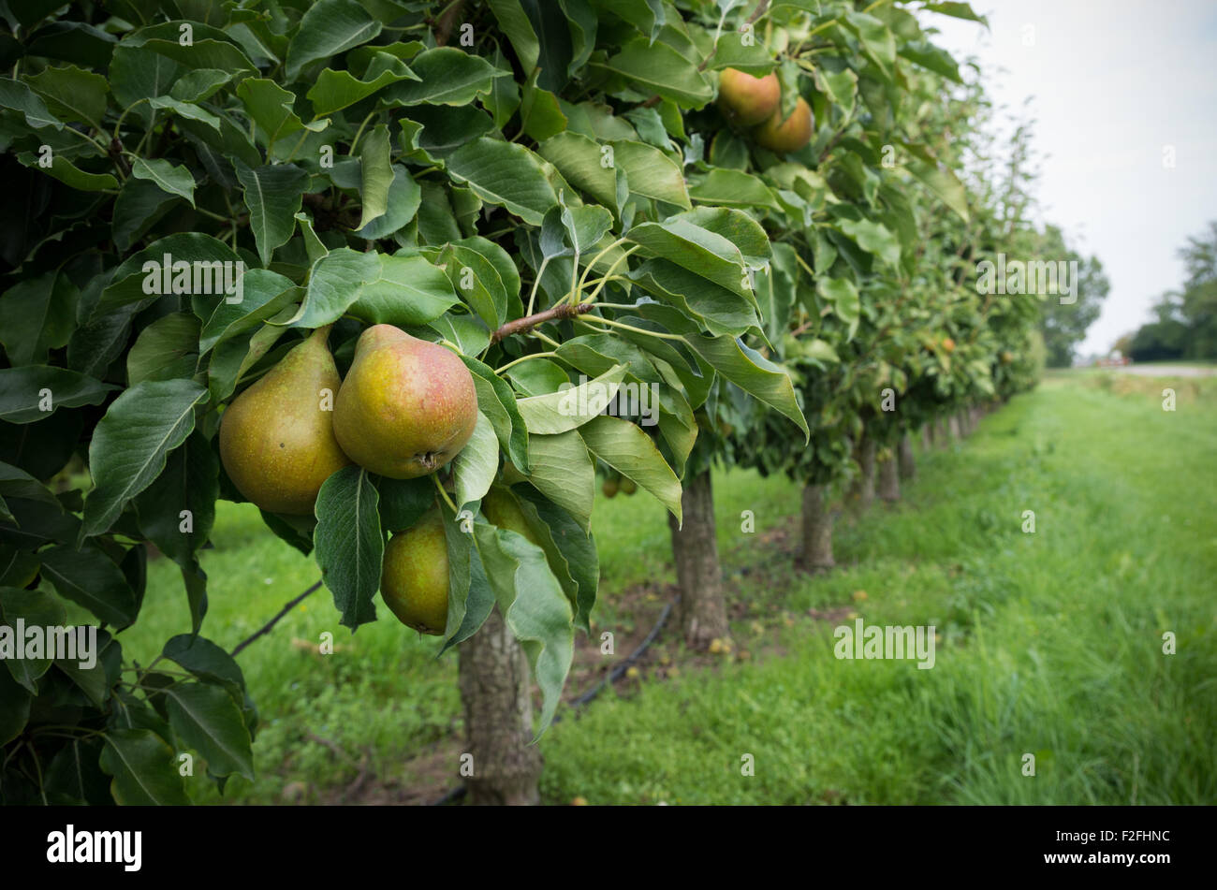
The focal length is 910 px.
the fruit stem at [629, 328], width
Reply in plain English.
Roughly 0.003 meters.
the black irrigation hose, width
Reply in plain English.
Roughly 0.016 meters.
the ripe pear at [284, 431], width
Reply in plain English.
Roughly 0.063 meters.
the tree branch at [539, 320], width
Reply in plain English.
Roughly 0.006 meters.
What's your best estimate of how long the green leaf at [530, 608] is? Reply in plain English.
It comes to about 0.089 meters.
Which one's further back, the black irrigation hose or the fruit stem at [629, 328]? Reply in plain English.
I'd go with the black irrigation hose.
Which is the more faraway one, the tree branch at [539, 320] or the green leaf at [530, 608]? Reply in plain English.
The more distant is the tree branch.
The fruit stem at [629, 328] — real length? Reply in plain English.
Best guess, 0.059 meters.
